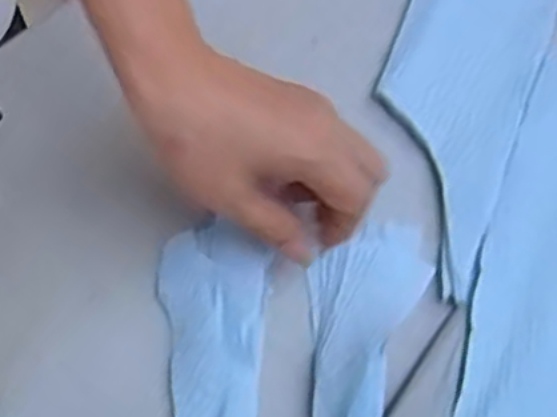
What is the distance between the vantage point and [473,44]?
52.5cm

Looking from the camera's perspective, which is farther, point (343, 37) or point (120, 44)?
point (343, 37)

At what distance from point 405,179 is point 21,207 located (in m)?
0.226

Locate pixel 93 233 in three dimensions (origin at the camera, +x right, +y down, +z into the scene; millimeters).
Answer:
(-109, 15, 470)

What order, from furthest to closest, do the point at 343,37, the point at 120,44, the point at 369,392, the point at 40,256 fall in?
the point at 343,37 > the point at 40,256 > the point at 369,392 > the point at 120,44

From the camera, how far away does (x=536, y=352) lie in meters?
0.444

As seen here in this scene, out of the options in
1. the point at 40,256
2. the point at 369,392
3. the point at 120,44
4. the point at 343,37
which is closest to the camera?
the point at 120,44

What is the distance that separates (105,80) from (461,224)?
0.223 meters

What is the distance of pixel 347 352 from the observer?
0.424 metres

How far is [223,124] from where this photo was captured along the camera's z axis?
0.379m

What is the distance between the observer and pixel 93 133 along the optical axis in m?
0.484

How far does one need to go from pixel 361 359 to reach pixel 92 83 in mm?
228

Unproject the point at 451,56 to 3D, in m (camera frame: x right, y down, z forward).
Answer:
(0.102, -0.091, 0.520)

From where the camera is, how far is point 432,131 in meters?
0.495

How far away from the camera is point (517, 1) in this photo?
0.540 meters

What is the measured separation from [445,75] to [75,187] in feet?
0.759

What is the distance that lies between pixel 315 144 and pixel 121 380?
0.169 metres

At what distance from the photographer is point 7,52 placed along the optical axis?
487mm

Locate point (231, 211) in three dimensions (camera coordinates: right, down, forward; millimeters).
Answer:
(-24, 1, 401)

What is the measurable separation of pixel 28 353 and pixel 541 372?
0.276 metres

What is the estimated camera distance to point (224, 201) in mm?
396

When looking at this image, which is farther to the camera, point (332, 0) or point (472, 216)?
point (332, 0)

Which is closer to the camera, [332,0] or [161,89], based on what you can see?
[161,89]
